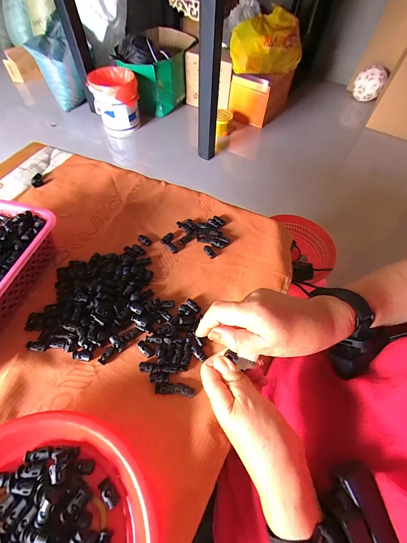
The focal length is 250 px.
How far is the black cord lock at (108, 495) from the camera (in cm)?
26.9
